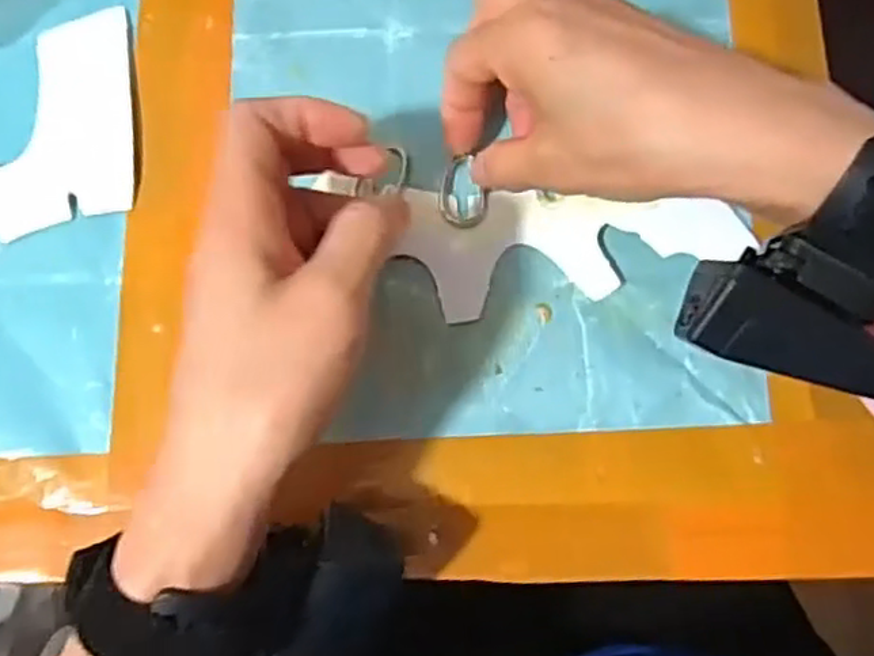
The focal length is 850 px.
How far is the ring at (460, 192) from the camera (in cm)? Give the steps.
Opposite edges: (464, 155), (464, 229)
Real size ≈ 3.2 cm
Apparent size = 229 - 155 = 74 px
Depth = focal length · real size / apparent size = 850 · 3.2 / 74 = 36.8 cm
